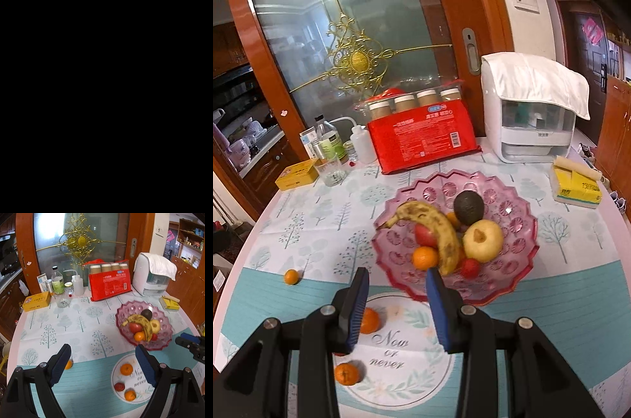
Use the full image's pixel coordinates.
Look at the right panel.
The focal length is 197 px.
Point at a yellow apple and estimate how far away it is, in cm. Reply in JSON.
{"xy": [483, 240], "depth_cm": 28.5}
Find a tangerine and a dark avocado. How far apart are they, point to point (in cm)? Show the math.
Tangerine: at (424, 257), depth ~ 29.6 cm
Dark avocado: at (467, 207), depth ~ 31.0 cm
Difference across the image ~ 10.7 cm
Depth difference = 31.0 - 29.6 = 1.4 cm
Straight-line distance = sqrt(difference across the image**2 + depth difference**2) = sqrt(10.7**2 + 1.4**2) = 10.8 cm
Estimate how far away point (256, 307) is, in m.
0.359
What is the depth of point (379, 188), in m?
0.524
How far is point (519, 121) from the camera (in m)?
0.362
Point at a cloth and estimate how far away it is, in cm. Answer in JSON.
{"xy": [396, 369], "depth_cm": 23.7}
